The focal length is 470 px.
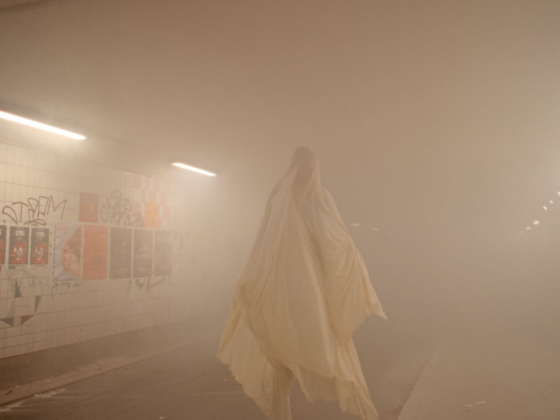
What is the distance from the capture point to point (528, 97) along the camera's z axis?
6.25 metres

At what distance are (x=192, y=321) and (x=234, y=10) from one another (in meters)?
8.52

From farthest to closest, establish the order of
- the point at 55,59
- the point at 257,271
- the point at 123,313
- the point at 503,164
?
the point at 503,164 → the point at 123,313 → the point at 55,59 → the point at 257,271

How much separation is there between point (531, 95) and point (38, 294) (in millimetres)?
7638

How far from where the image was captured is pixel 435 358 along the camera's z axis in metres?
8.01

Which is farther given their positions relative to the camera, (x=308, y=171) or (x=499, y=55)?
(x=499, y=55)

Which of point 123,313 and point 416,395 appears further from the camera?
point 123,313

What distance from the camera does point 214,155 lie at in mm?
9184

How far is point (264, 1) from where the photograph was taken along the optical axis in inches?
152

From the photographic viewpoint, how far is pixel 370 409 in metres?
3.52

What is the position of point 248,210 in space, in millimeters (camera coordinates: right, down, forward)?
(-919, 20, 13797)

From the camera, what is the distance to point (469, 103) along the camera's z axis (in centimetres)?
645

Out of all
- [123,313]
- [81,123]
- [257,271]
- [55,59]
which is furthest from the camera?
[123,313]

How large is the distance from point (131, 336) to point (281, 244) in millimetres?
6486

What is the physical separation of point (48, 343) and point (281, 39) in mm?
5875

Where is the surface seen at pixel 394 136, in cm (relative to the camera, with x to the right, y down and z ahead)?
(198, -126, 810)

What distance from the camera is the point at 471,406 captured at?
5.03 meters

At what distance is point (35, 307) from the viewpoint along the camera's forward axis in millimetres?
7095

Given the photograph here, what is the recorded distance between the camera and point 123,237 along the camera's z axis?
29.4 feet

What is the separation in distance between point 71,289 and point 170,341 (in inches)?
122

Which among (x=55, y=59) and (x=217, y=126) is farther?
(x=217, y=126)

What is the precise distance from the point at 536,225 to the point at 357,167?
27.6 m

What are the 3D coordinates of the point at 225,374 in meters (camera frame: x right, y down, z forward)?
(-0.84, 2.51, 7.11)
